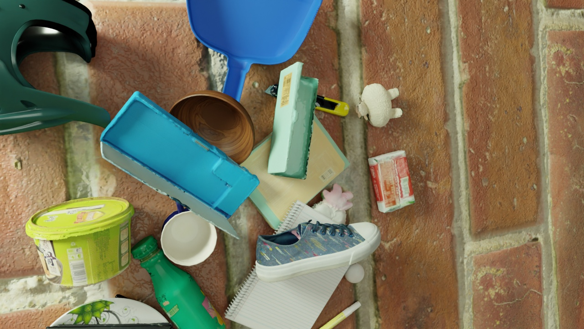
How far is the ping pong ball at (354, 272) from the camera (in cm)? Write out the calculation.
Edges: (344, 274), (364, 274)
Actual size parallel to the image plane ≈ 3.9 cm
Apparent size = 364 − 344 = 20 px
Focal length ≈ 420 px
Depth = focal length × actual size / apparent size = 420 × 3.9 / 20 = 81.9 cm
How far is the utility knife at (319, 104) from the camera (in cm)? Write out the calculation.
Edges: (267, 89), (348, 111)
Actual size parallel to the image plane ≈ 16.2 cm
Apparent size = √((348 − 267)² + (111 − 89)²) = 84 px
Depth = focal length × actual size / apparent size = 420 × 16.2 / 84 = 81.0 cm
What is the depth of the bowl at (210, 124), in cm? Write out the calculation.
Edges: (180, 99), (251, 151)
Actual size parallel to the image plane ≈ 15.0 cm
Apparent size = √((251 − 180)² + (151 − 99)²) = 88 px
Depth = focal length × actual size / apparent size = 420 × 15.0 / 88 = 71.6 cm
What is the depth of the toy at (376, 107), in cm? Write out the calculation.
Edges: (356, 110), (402, 110)
Actual size parallel to the image plane ≈ 9.1 cm
Apparent size = 402 − 356 = 46 px
Depth = focal length × actual size / apparent size = 420 × 9.1 / 46 = 83.1 cm
